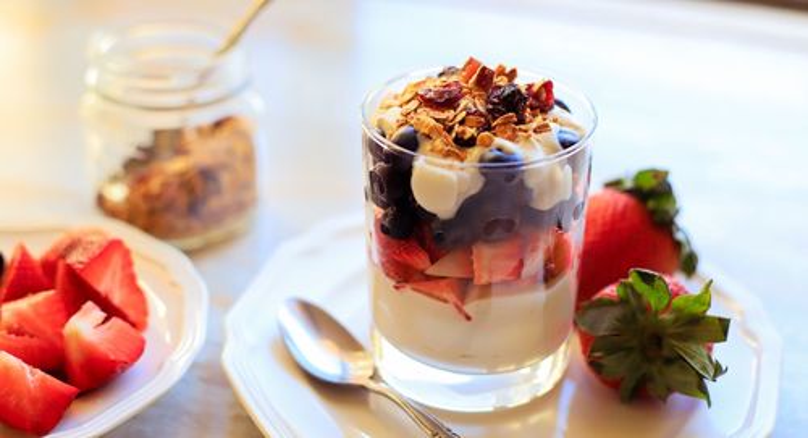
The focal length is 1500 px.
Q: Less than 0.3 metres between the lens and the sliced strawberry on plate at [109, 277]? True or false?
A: false
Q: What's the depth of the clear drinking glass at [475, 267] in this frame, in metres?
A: 0.443 metres
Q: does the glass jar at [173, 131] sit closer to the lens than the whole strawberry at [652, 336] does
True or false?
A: false
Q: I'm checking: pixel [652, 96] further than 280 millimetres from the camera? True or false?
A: true
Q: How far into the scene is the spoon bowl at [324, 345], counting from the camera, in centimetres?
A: 49.7 centimetres
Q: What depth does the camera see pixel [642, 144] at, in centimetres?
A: 64.6 centimetres
